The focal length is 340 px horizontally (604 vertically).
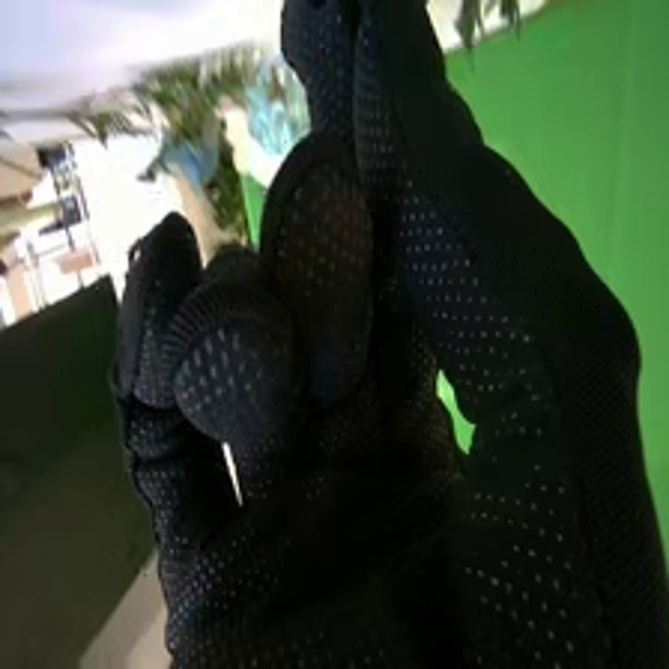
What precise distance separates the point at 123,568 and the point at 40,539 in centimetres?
14.0

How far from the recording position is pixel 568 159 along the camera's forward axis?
0.727m

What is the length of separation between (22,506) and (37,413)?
8.7 cm

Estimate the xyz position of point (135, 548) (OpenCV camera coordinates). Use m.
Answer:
(-0.413, 0.249, 0.685)

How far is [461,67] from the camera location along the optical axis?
0.773 m

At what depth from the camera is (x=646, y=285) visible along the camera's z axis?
2.372 feet

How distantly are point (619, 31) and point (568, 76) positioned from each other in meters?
0.089

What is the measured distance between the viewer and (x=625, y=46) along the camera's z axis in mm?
665

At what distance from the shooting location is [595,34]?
26.67 inches

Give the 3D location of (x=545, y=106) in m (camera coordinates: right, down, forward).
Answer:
(0.450, -0.276, 0.726)

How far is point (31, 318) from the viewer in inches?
22.94

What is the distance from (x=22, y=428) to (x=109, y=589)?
223 millimetres

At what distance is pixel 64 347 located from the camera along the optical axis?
1.998 feet

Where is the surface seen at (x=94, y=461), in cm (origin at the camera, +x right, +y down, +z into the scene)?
(-46.2, 13.8, 63.5)

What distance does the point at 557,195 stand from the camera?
74.7 centimetres

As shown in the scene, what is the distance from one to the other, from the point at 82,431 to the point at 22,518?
0.108 m

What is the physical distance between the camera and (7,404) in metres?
0.555

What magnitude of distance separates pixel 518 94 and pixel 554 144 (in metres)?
0.099
